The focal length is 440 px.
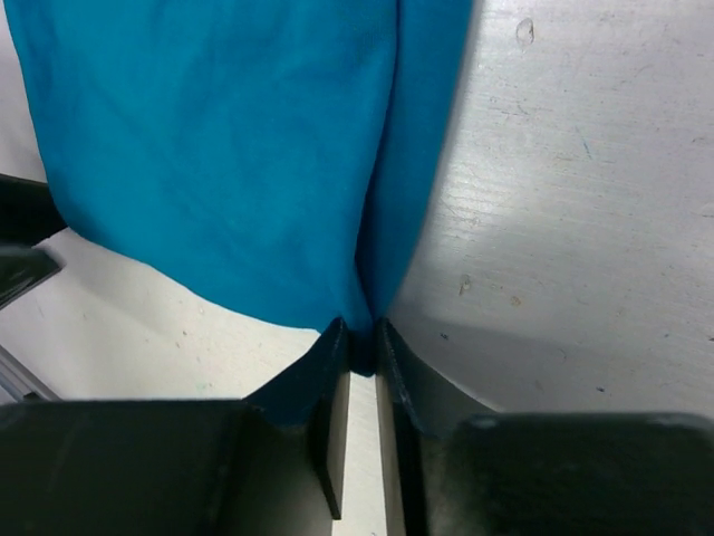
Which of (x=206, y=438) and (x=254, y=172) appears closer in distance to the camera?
(x=206, y=438)

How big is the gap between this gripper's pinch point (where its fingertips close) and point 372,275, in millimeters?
20

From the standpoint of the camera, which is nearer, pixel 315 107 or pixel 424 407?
pixel 424 407

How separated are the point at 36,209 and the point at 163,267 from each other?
0.097 metres

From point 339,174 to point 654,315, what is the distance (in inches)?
3.49

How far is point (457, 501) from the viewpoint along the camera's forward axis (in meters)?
0.040

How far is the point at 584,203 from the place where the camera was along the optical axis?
0.335 ft

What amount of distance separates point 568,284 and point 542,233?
0.014m

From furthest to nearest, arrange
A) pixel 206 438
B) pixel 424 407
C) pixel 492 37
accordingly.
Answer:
pixel 492 37
pixel 424 407
pixel 206 438

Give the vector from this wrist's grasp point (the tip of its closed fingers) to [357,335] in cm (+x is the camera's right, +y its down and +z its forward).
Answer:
(-0.1, 0.2, -0.4)

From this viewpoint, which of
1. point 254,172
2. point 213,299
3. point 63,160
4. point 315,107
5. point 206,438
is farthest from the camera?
point 63,160

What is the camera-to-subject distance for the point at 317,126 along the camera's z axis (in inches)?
5.01

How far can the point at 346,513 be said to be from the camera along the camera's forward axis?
0.686 ft

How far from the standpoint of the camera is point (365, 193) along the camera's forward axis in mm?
128

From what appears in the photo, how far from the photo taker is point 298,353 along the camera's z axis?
186 millimetres

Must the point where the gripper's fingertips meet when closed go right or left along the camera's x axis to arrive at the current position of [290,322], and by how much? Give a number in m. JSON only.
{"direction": "left", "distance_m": 0.028}

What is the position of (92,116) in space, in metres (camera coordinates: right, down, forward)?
(-0.122, -0.070, 0.193)

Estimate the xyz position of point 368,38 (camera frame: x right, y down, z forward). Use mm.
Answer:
(1, -60, 110)

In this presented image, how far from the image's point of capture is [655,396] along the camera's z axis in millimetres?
108

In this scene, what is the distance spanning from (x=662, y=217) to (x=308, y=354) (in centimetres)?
8.6

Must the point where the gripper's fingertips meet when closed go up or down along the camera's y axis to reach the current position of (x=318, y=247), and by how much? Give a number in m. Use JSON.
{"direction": "up", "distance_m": 0.027}

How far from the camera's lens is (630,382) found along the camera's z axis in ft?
0.361

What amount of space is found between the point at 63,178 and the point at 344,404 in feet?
0.641

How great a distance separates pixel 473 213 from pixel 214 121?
9.4 cm

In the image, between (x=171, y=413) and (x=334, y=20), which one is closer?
(x=171, y=413)

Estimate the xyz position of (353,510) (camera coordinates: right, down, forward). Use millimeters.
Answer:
(-6, 111, 205)

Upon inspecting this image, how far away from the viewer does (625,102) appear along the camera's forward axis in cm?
9.1
